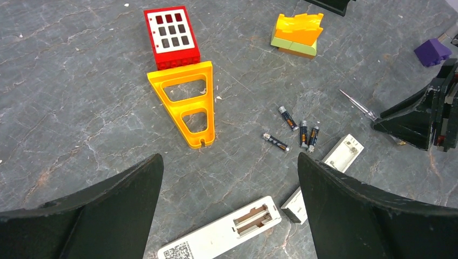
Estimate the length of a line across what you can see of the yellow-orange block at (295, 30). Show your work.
Actual size ~ 7.0 cm
Edge pixels: (274, 25), (318, 36)
Apparent size = sqrt((318 - 274)**2 + (36 - 25)**2) = 45 px
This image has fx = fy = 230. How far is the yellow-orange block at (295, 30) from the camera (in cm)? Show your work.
Depth = focal length * actual size / apparent size = 230 * 7.0 / 45 = 35.8 cm
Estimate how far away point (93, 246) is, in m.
0.07
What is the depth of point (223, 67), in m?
0.37
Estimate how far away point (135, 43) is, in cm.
36.3
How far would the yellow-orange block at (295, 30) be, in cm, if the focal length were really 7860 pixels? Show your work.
Depth = focal length * actual size / apparent size = 7860 * 7.0 / 45 = 1222.7 cm
